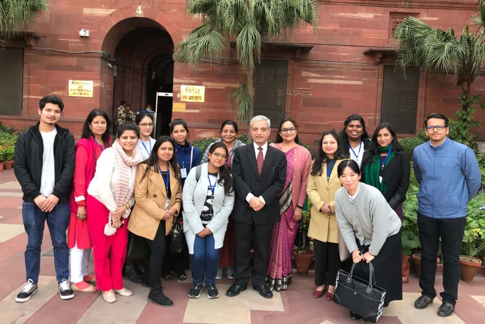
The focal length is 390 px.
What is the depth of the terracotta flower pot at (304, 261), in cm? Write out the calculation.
Edge pixels: (303, 249), (303, 274)
True size: about 29.1 cm
Size in pixels = 274 - 249 = 25 px
Distance from the camera = focal length * true size / size in pixels = 390 * 29.1 / 25 = 454.0 cm
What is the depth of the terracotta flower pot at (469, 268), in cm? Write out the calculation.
Edge pixels: (469, 256), (469, 282)
True size: about 30.4 cm
Size in pixels = 282 - 256 = 26 px
Distance from the camera = focal length * true size / size in pixels = 390 * 30.4 / 26 = 456.0 cm
